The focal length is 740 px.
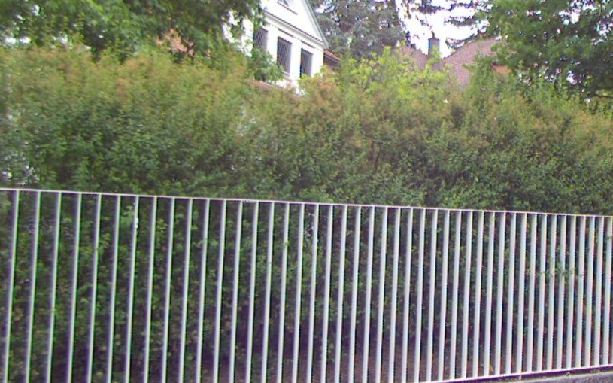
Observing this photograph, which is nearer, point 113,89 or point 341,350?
point 113,89

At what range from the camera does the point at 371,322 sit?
594 centimetres

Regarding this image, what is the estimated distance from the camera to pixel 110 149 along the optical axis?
5286 millimetres

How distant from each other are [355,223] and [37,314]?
253cm

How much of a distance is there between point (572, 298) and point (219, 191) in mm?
3454

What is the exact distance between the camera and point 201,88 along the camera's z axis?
5.64 meters

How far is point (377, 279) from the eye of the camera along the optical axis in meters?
6.13

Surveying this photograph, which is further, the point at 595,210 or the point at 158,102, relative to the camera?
the point at 595,210

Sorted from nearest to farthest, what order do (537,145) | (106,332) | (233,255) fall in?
1. (106,332)
2. (233,255)
3. (537,145)

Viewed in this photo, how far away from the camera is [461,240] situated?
629 cm

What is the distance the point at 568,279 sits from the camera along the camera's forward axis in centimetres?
705

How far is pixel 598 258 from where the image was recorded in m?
6.98

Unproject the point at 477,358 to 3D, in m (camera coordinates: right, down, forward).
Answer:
(1.49, 1.40, 6.27)

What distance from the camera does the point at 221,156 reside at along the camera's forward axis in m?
5.69

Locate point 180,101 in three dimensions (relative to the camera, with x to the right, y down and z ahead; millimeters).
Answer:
(-877, -615, 5568)

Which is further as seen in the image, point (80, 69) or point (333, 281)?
point (333, 281)

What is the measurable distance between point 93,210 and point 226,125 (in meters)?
1.08

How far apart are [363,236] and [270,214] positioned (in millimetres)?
756

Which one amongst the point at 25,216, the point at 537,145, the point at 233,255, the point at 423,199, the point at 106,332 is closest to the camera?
the point at 25,216

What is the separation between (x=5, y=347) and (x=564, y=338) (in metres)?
4.63

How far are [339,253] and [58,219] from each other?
6.99ft

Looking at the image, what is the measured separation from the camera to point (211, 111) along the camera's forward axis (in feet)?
18.3

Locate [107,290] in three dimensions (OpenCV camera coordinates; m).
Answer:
(-1.36, 0.66, 5.39)
